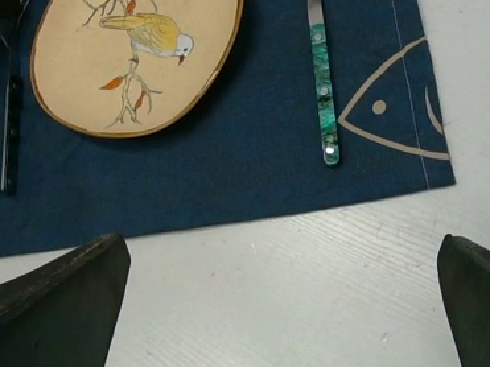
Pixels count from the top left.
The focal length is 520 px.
Only counting the approach direction, the plate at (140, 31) is forward of the fingertip plane by 30.6 centimeters.
With the gripper as reference, the plate sits to the left.
